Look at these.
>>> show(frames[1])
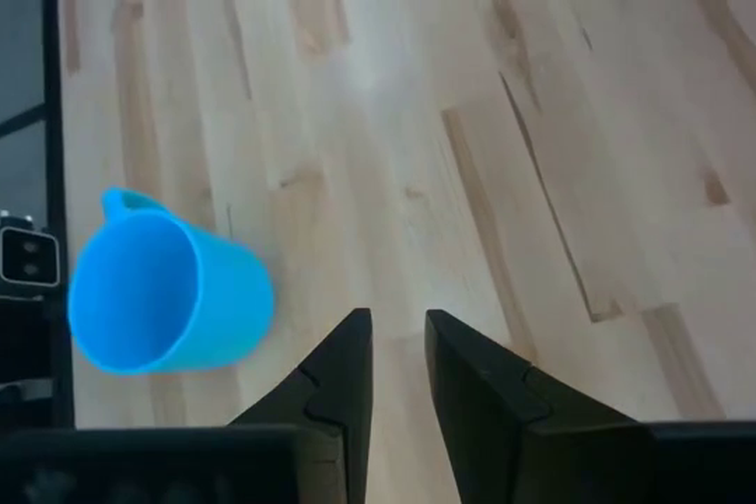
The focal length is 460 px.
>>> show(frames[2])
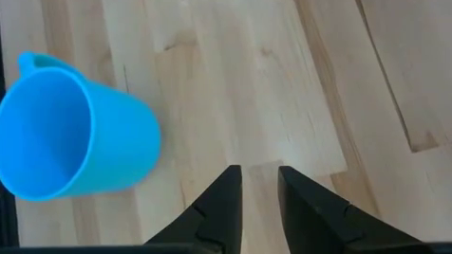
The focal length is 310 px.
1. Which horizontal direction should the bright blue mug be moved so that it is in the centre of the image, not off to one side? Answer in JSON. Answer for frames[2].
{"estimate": "right"}
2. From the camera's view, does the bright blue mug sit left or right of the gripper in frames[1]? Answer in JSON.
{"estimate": "left"}
